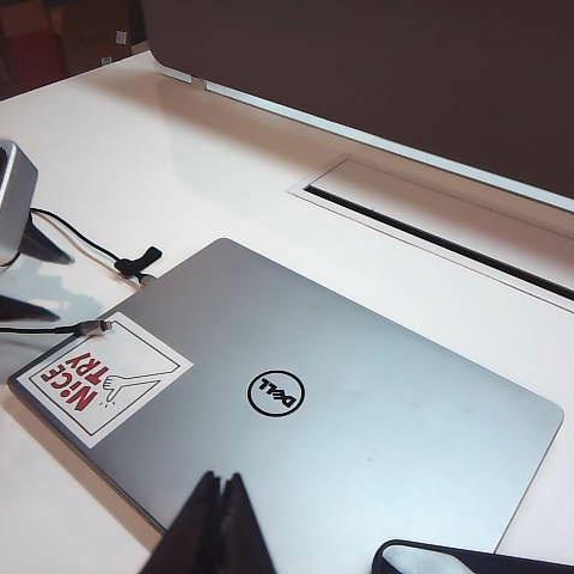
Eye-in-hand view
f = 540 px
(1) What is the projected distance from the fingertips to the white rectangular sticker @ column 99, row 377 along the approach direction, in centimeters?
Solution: 23.8
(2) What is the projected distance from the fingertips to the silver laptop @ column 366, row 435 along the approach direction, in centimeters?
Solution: 19.2
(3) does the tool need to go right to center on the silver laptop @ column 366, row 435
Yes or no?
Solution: Yes.
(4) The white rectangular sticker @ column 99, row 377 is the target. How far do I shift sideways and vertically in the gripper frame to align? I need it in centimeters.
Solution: left: 12.4, then down: 18.2
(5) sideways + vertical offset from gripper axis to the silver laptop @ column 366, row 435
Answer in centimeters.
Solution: right: 6.4, then down: 18.9
